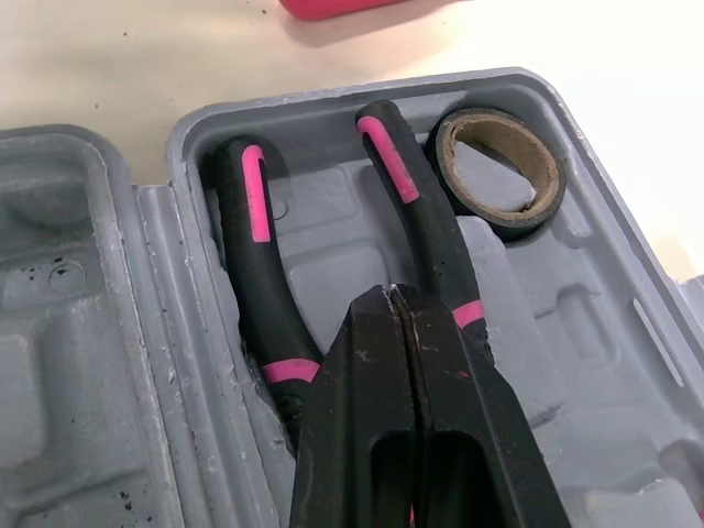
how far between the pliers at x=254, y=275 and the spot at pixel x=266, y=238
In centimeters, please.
1.0 cm
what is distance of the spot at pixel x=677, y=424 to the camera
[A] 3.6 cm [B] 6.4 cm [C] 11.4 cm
[C] 11.4 cm
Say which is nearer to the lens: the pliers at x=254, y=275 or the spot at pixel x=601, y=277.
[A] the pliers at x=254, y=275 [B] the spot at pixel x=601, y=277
[A] the pliers at x=254, y=275
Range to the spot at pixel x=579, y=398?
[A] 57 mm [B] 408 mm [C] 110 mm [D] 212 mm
[C] 110 mm
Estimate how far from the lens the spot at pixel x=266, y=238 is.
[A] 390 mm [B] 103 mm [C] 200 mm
[B] 103 mm
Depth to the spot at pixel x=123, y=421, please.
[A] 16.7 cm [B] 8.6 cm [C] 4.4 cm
[B] 8.6 cm
